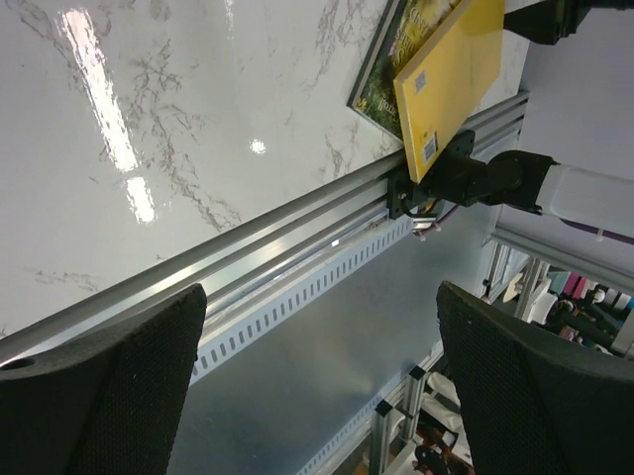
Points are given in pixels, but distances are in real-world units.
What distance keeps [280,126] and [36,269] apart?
0.206 meters

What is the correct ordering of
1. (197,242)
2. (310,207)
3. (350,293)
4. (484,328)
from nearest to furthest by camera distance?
(484,328), (197,242), (310,207), (350,293)

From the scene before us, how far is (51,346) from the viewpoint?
26.3 centimetres

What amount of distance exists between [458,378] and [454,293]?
0.027m

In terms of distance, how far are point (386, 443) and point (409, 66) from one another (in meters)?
0.740

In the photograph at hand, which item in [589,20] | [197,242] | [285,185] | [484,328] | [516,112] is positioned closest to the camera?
[484,328]

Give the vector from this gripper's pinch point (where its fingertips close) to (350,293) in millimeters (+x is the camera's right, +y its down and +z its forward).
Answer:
(38, 54, 365)

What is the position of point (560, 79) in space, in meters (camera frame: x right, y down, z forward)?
(0.400, -0.269, 0.646)

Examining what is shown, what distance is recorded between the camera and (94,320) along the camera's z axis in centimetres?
27.8

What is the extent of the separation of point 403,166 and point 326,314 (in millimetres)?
210

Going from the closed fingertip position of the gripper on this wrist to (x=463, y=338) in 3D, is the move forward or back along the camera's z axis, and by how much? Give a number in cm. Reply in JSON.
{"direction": "back", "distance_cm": 3.3}

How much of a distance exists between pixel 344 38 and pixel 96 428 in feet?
1.140

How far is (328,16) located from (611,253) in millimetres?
682

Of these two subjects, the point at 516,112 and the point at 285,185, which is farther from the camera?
the point at 516,112

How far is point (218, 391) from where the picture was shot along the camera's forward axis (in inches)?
15.90

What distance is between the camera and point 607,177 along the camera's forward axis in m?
0.403

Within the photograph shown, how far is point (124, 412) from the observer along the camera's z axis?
0.287ft

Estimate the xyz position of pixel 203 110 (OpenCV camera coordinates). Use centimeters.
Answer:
(-8.5, -9.2, 27.7)

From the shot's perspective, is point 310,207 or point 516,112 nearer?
point 310,207

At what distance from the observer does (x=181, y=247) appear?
309 millimetres

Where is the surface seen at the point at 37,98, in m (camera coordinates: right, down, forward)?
(-0.155, -0.076, 0.208)

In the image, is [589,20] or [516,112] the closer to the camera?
[589,20]

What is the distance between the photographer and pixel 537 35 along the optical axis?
1.533 feet

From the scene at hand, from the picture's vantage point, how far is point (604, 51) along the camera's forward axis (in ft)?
1.930

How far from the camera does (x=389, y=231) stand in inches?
20.64

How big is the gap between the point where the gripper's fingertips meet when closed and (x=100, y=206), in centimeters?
18.2

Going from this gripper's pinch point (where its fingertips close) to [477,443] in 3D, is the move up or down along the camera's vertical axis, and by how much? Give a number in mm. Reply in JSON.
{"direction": "down", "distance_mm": 38}
